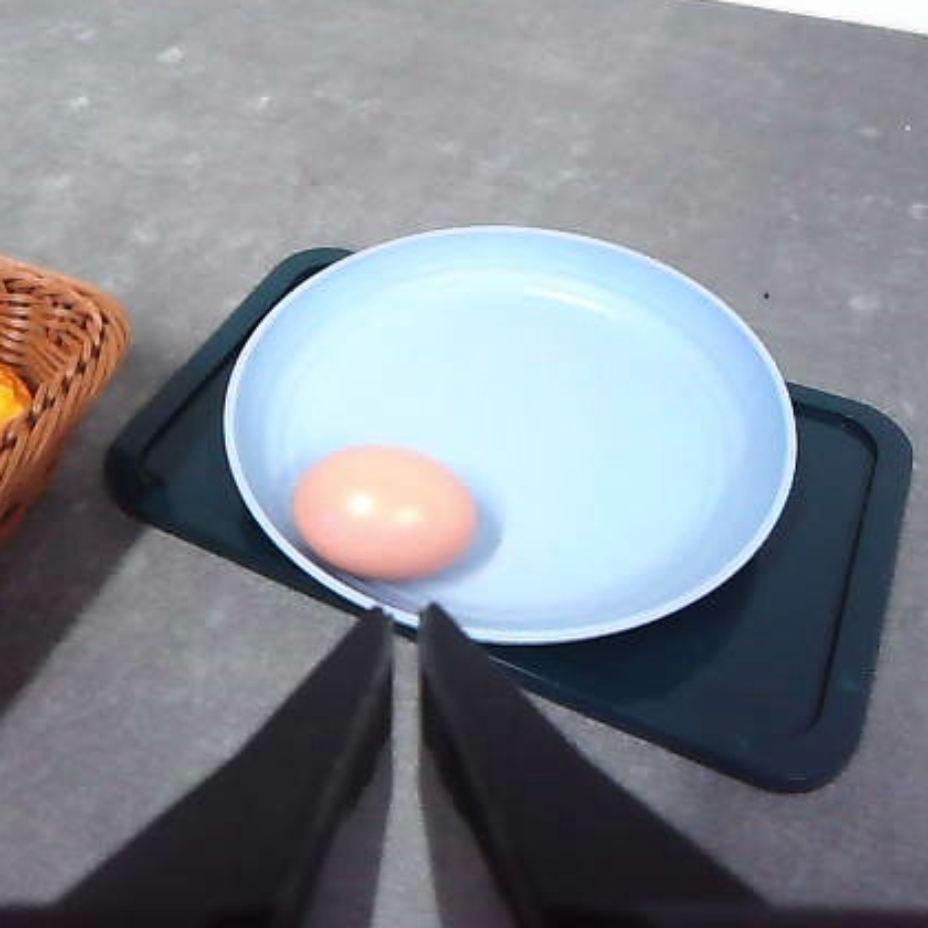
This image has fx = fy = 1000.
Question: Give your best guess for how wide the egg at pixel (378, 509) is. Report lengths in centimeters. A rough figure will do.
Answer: 6 centimeters.

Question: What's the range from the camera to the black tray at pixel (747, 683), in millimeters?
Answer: 306 millimeters.

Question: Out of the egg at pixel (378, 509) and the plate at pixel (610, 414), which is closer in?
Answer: The egg.

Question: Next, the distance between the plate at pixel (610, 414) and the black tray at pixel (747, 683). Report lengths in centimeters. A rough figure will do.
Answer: 11 centimeters.

